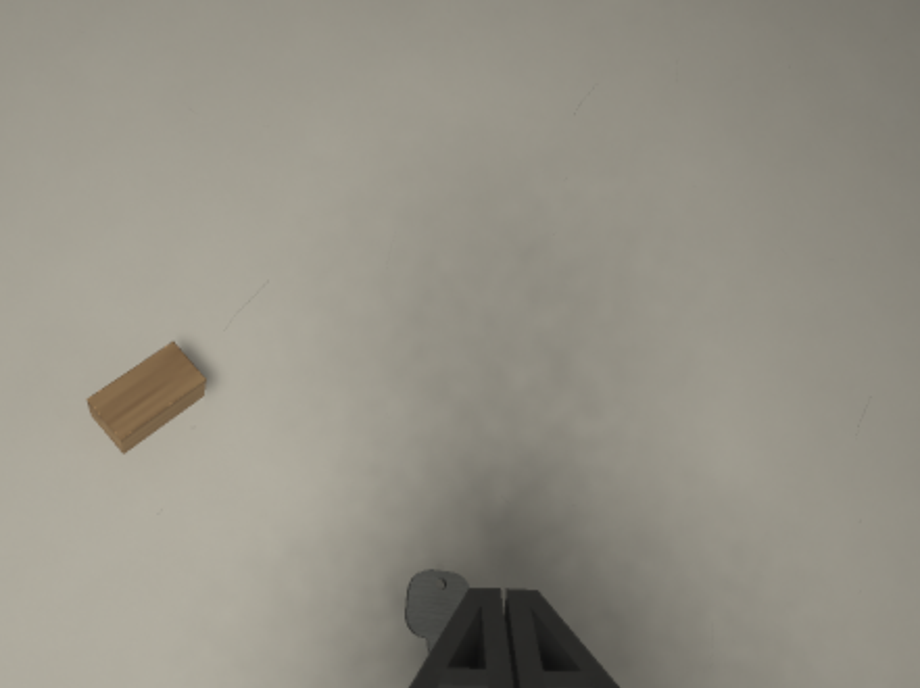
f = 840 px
* **end effector tip to the key distance:** 18 centimetres
* **side offset from the jaws to the block:** 11 centimetres left
* **tool tip to the block along axis:** 16 centimetres
* **the spot at (791, 509) offset from gripper (L/R):** 14 centimetres right
* **range to the spot at (637, 607) from gripper tips:** 22 centimetres
